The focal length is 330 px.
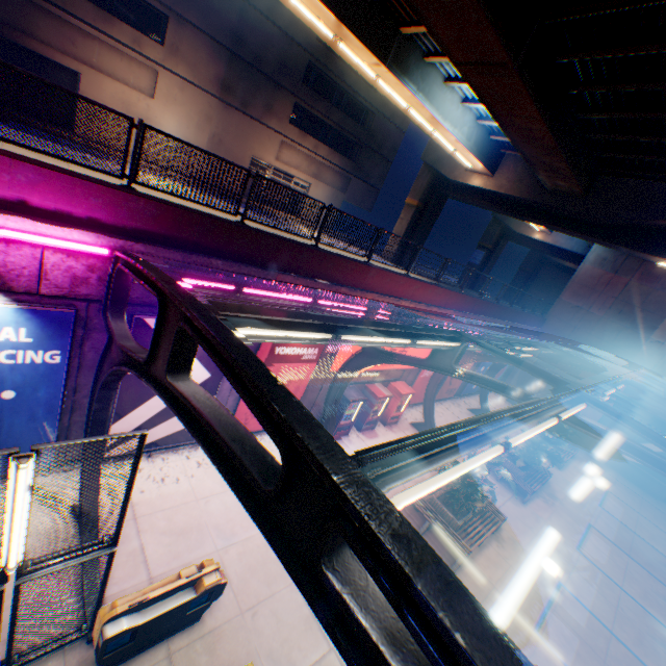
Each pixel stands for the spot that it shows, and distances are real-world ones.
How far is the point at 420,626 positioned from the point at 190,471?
10025 mm

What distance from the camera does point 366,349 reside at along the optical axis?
36.1 ft

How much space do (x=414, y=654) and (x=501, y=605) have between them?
38.7 ft

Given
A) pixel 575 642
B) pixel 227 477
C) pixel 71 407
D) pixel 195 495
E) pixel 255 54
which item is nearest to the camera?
pixel 227 477

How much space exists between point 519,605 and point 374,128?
118ft

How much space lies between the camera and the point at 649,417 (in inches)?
891

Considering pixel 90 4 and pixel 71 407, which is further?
pixel 90 4

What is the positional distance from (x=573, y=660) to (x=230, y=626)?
9.82 m

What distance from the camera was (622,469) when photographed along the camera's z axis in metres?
23.5

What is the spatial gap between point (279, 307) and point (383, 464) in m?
8.13

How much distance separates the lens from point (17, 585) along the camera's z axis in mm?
4488

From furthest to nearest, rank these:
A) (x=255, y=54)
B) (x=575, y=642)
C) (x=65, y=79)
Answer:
(x=255, y=54) → (x=65, y=79) → (x=575, y=642)

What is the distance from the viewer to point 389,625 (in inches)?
66.6

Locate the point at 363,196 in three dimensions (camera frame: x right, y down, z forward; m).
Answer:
(3.32, -14.79, 36.00)

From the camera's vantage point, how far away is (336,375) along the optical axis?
467 inches

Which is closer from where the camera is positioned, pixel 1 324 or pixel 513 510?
pixel 1 324

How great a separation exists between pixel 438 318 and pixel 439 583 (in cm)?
1346

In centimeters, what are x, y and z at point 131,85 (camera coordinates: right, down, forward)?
(-1272, -1561, 2103)

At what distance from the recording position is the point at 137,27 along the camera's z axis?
20.4 m

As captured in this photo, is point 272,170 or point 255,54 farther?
point 272,170

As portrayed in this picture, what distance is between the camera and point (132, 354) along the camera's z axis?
4875 millimetres

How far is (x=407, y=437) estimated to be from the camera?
268 cm

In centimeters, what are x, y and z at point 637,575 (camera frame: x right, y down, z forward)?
(1280, 1022, 1400)
